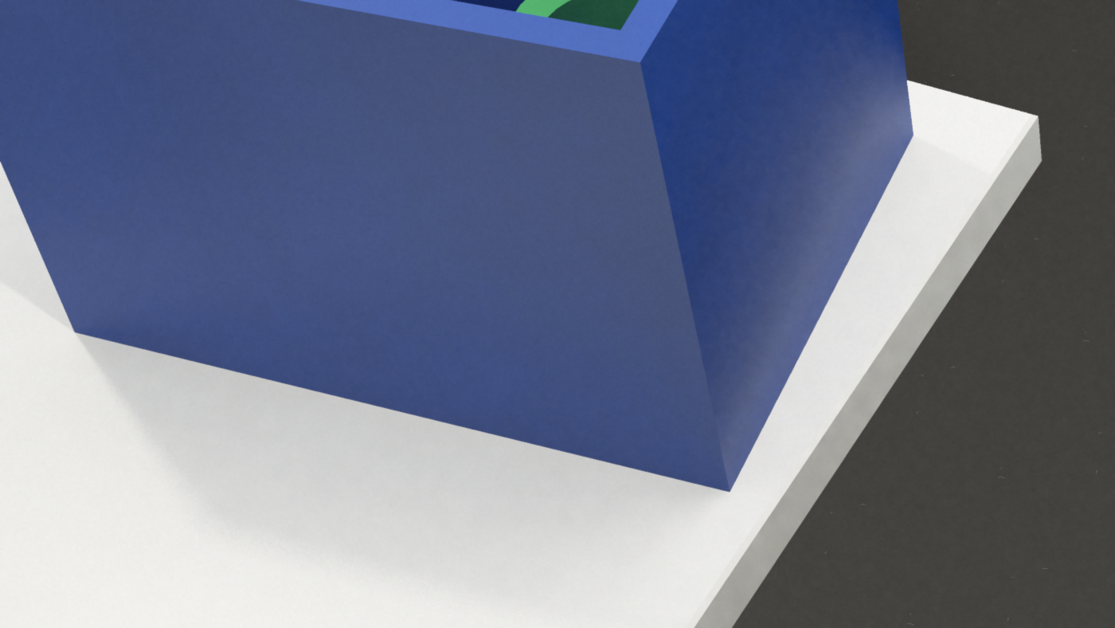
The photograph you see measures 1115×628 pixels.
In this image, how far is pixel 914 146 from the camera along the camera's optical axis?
3.992 ft

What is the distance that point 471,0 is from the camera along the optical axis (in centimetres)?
126.0

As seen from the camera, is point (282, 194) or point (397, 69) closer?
point (397, 69)

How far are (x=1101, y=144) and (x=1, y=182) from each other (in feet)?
4.442

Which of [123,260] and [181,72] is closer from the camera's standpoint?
[181,72]

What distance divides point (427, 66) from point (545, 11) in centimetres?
16.4

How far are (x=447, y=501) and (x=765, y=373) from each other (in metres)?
0.132

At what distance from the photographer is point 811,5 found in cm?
108.2

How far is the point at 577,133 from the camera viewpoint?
0.990 metres

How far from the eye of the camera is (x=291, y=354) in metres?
1.169

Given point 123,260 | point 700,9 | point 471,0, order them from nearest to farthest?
1. point 700,9
2. point 123,260
3. point 471,0

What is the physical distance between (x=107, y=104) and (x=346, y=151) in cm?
10.4

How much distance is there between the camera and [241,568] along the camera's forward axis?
112.4cm

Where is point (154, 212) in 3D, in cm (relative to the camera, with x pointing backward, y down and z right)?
(-113.7, -3.9, -15.6)

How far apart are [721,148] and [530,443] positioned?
0.171m

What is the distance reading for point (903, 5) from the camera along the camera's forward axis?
261.8cm

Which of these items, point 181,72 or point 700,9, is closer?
point 700,9

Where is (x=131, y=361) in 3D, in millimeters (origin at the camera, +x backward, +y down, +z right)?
(-1212, 20, -176)

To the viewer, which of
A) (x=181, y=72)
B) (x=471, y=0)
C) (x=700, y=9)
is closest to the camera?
(x=700, y=9)

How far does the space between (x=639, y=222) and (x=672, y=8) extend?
8.4 centimetres

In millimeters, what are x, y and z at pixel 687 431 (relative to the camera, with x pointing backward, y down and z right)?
(-1090, 44, 48)

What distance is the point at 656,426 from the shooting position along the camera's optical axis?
109.7 centimetres

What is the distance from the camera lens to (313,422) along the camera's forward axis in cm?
117.0
